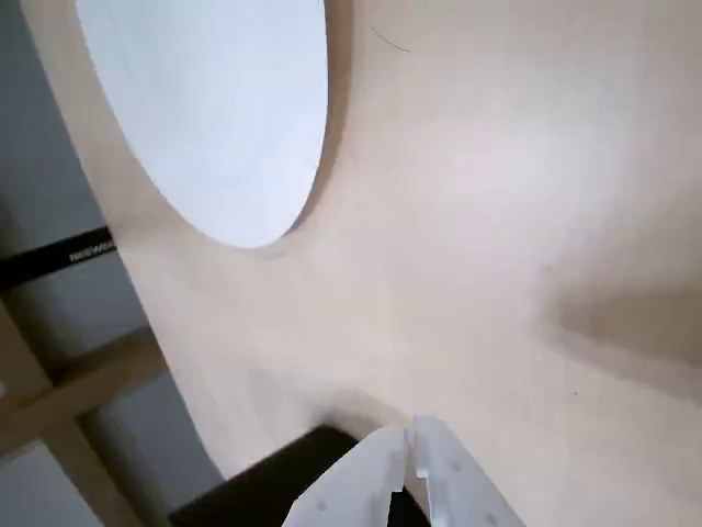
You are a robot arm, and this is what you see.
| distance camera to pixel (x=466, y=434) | 14.4 centimeters |
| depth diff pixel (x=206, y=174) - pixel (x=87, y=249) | -17.4 centimeters |
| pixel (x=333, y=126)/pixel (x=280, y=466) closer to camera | Pixel (x=333, y=126) |
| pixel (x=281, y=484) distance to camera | 17.1 centimeters |
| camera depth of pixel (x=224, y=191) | 17.2 centimeters |
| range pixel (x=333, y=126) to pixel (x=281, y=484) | 15.0 centimeters |
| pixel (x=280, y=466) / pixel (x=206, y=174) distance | 14.2 centimeters |
